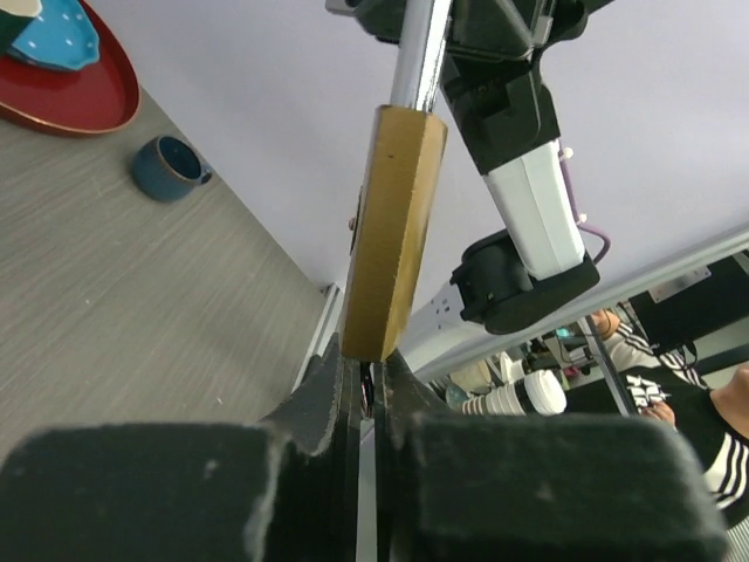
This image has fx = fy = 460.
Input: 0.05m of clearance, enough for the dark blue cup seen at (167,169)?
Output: no
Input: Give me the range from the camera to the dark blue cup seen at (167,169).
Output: 0.611m
